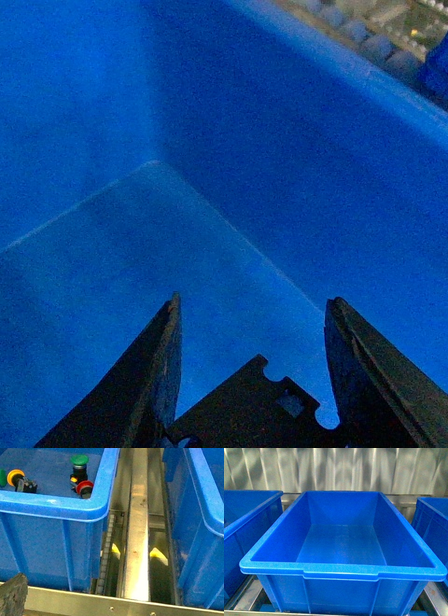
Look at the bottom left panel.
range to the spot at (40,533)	259 millimetres.
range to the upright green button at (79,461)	543 millimetres.
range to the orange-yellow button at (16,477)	524 millimetres.
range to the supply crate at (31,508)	222 millimetres.
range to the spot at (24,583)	94 millimetres.
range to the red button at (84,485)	521 millimetres.
